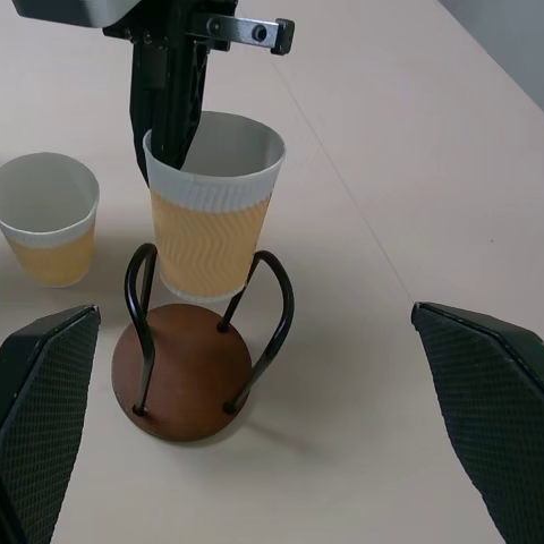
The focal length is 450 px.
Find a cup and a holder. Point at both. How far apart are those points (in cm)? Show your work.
Cup: at (42, 197), depth: about 33.8 cm
Holder: at (184, 401), depth: about 32.0 cm
Gap across the image: about 18.4 cm
Depth gap = 33.8 - 32.0 = 1.8 cm
Total distance = sqrt(gap across the image^2 + depth gap^2) = sqrt(18.4^2 + 1.8^2) = 18.5 cm
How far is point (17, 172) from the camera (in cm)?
31.0
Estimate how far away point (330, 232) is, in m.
0.440
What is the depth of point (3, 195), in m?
0.309
